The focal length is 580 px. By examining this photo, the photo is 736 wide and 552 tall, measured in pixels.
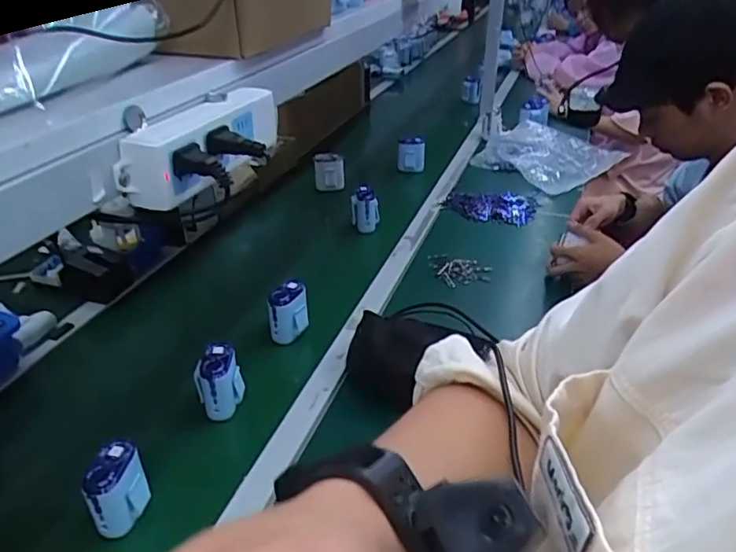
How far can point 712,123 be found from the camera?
81.0cm

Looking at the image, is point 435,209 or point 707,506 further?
point 435,209

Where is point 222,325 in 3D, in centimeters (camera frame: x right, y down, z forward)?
(-27.4, 9.2, 109.0)

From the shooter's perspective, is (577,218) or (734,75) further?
(577,218)

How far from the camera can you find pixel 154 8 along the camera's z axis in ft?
1.661

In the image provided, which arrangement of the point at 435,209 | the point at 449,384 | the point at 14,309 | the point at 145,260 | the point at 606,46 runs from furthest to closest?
1. the point at 606,46
2. the point at 435,209
3. the point at 145,260
4. the point at 14,309
5. the point at 449,384

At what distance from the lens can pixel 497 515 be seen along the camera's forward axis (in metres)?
0.172

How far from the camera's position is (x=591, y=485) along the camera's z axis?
230 millimetres

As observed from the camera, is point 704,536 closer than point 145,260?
Yes

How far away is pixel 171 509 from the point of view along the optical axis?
0.751 meters

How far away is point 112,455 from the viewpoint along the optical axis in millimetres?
623

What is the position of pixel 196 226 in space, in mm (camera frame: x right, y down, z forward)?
(-350, -102, 1189)

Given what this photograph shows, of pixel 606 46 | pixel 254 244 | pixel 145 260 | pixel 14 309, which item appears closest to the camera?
pixel 14 309

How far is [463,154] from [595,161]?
0.339m

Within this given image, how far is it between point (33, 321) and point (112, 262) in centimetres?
15.2

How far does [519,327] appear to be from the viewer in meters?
1.031

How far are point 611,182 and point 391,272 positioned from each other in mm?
1056

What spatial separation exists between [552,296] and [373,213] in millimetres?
389

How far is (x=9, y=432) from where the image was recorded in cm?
82.3

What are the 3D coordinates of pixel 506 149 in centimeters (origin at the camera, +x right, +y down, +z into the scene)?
(36.1, -33.2, 152.1)

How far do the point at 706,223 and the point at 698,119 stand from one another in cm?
69.2

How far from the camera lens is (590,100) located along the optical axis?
0.890m

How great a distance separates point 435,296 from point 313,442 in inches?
15.45
